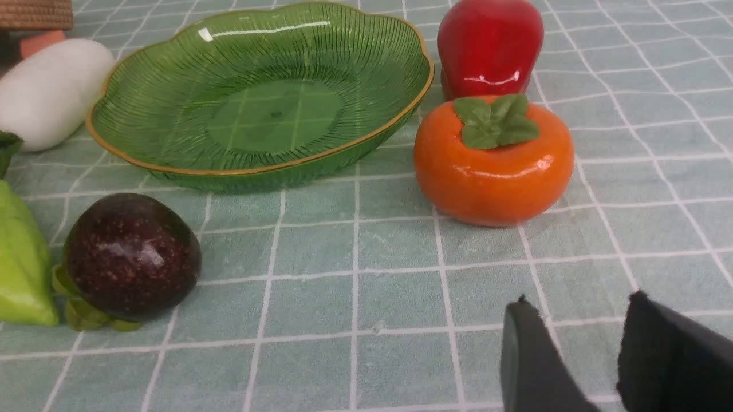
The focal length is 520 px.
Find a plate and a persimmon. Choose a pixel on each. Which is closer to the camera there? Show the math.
Plate: pixel (243, 107), depth ≈ 42.7 cm
Persimmon: pixel (495, 152), depth ≈ 27.4 cm
Comparison: 27.4 < 42.7
Answer: persimmon
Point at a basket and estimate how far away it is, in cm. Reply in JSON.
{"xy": [34, 19], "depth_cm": 47.1}
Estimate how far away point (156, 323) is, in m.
0.275
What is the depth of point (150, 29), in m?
0.568
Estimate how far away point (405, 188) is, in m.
0.337
